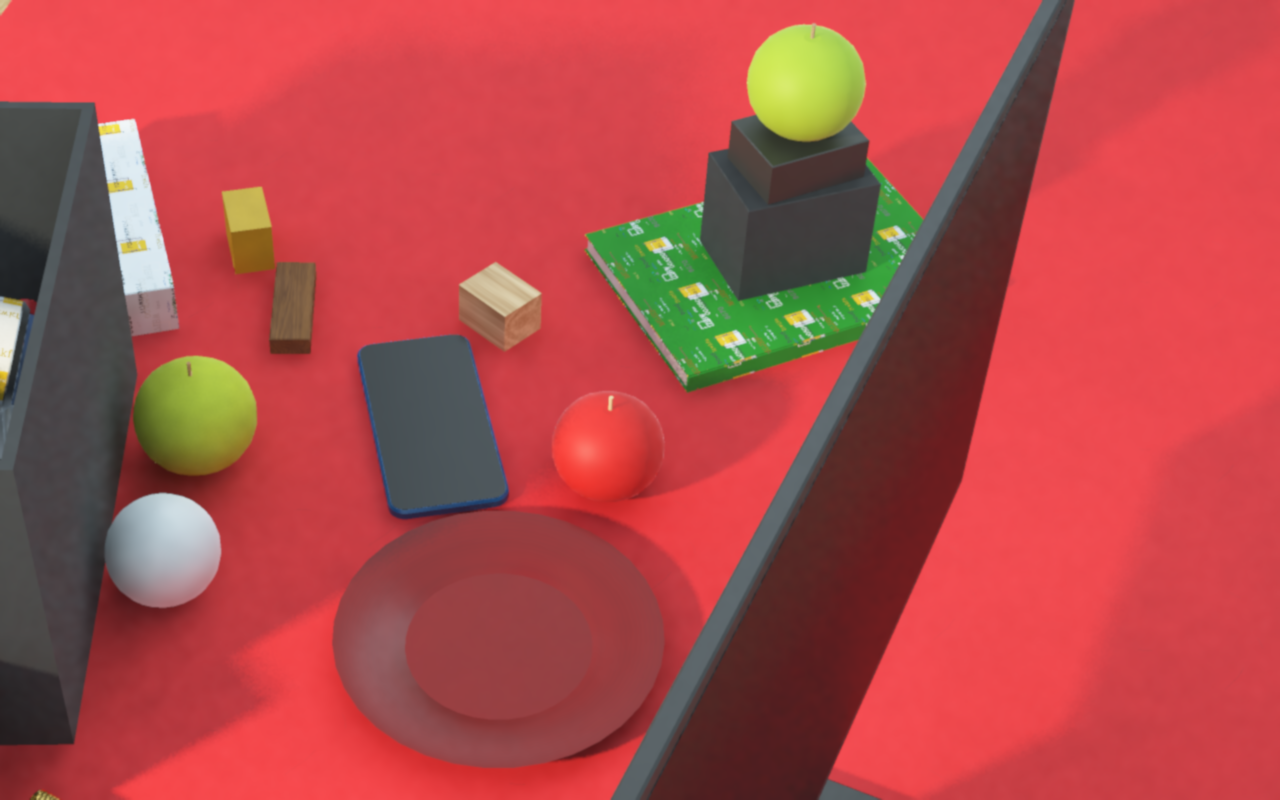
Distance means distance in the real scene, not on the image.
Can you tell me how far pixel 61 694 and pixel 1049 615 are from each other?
58.0cm

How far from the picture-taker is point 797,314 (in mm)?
1426

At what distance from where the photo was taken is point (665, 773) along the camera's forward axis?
25.18 inches

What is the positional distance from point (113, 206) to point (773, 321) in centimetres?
46.3

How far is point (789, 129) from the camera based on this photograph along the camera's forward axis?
135.2 centimetres

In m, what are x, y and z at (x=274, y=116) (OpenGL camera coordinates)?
(-0.279, 0.216, -1.580)

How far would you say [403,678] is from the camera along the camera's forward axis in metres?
1.192

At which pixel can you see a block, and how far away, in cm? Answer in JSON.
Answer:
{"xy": [500, 306], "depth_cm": 139.0}

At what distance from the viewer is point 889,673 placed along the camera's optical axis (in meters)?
1.223

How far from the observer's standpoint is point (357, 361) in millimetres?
1386

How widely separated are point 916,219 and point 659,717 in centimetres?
92.1

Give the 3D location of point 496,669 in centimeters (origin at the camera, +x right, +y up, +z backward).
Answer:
(-8.3, -15.7, -120.4)

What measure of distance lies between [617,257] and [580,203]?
0.274ft

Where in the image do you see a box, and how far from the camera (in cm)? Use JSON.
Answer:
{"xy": [794, 159], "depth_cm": 136.7}

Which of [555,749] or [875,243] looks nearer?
[555,749]

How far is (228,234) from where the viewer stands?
145.4 centimetres

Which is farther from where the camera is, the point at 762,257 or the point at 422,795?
the point at 762,257

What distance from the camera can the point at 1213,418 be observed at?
139.6 centimetres

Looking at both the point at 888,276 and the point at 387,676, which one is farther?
the point at 888,276
